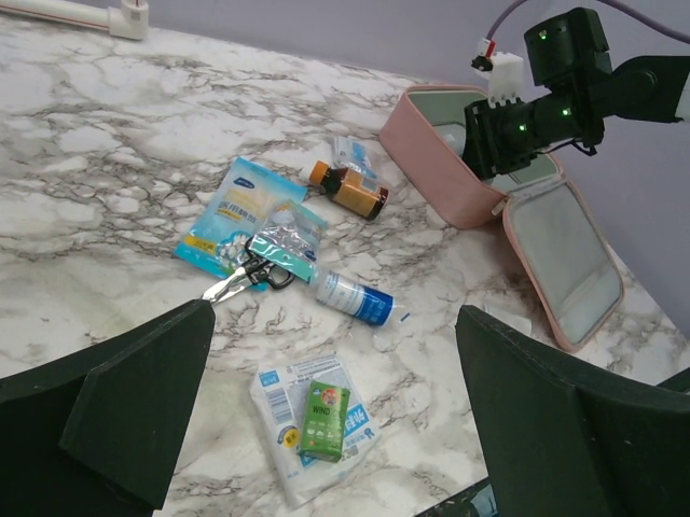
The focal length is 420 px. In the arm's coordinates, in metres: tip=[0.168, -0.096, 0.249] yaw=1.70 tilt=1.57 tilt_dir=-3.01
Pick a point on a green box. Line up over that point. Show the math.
Green box: at (327, 401)
Spot straight below the gripper: (219, 475)
Gap right in the picture ~ 0.074 m
Gap up in the picture ~ 0.058 m
Picture right, in the arm's axes = (cos(yaw), sin(yaw)) = (cos(1.70), sin(1.70)) = (-0.129, 0.992)
Picture up, in the arm's axes = (-sin(yaw), cos(yaw)) = (-0.992, -0.129)
Move = gap right * picture right + gap up * picture up = 0.074 * (-0.129, 0.992) + 0.058 * (-0.992, -0.129) = (-0.067, 0.066) m
New position = tip + move = (0.168, -0.096) + (-0.067, 0.066) = (0.101, -0.030) m
Length of the move = sqrt((-0.067)**2 + 0.066**2) = 0.094 m
Lined up already (within 0.02 m)? 0.094 >= 0.02, so no
